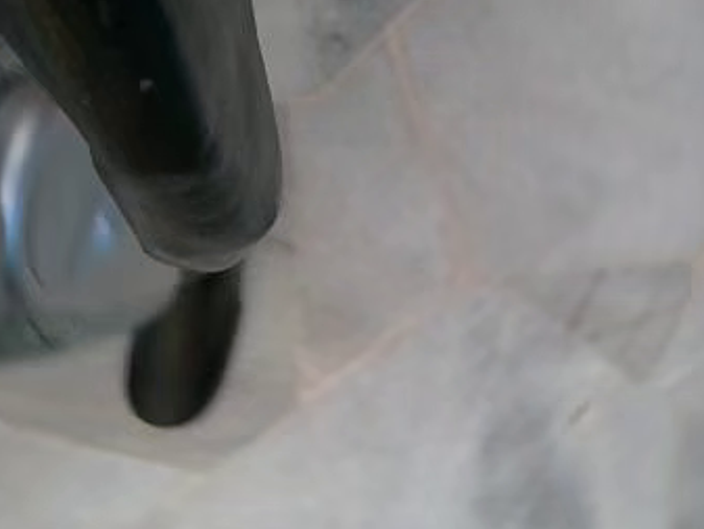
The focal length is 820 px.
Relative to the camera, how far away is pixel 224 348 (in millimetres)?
604

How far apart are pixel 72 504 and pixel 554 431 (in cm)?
34.7

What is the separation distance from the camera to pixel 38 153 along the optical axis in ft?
0.796

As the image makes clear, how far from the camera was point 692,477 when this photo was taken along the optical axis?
0.597m

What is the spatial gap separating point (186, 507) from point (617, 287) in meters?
0.350

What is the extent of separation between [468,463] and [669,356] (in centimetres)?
17.0

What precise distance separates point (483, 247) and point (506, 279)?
2.9cm

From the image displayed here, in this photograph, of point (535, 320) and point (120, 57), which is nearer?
point (120, 57)

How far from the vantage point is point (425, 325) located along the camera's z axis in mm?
604

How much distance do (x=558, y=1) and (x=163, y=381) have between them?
1.330 feet

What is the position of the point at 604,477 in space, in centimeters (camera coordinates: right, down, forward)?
(18.7, 15.8, 59.7)

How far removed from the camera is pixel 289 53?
2.002ft

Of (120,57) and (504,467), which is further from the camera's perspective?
(504,467)

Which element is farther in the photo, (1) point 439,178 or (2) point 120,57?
(1) point 439,178

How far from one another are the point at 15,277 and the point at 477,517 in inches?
17.33

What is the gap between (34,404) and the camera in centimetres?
60.6

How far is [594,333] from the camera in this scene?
60.3 centimetres

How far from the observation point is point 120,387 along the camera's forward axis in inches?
23.84

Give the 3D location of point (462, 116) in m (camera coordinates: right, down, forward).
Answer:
(0.083, -0.111, 0.610)

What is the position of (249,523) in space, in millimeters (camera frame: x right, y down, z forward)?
(-71, 184, 598)

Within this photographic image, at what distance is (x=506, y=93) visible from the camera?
610mm
